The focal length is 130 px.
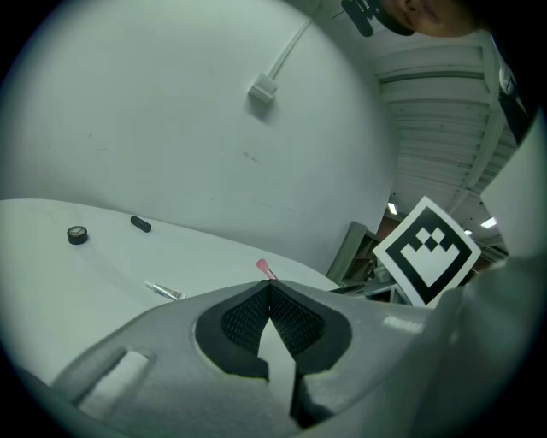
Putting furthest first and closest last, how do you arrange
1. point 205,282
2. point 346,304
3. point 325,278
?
1. point 325,278
2. point 205,282
3. point 346,304

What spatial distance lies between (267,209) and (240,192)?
14.4cm

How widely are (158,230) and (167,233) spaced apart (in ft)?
0.099

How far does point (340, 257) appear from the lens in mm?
1001

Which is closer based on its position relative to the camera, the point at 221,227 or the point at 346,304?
the point at 346,304

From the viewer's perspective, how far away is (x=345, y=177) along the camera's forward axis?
785mm

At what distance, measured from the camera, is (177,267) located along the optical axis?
23.2cm

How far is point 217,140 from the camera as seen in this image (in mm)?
384

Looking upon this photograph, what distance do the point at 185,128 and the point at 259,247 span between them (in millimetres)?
555

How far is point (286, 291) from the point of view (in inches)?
3.41

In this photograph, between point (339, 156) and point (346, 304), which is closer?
point (346, 304)

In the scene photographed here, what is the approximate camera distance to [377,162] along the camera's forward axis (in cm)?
100.4

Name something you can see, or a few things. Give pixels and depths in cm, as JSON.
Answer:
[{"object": "tube", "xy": [164, 292], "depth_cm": 16.3}]

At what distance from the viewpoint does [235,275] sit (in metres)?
0.295

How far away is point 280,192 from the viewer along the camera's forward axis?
56.9cm

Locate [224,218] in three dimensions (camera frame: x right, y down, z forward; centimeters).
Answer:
(-18.5, 0.5, 47.8)

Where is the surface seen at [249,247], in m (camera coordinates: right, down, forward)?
(-0.087, 0.118, 0.485)

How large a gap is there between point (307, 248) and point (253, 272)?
524 millimetres
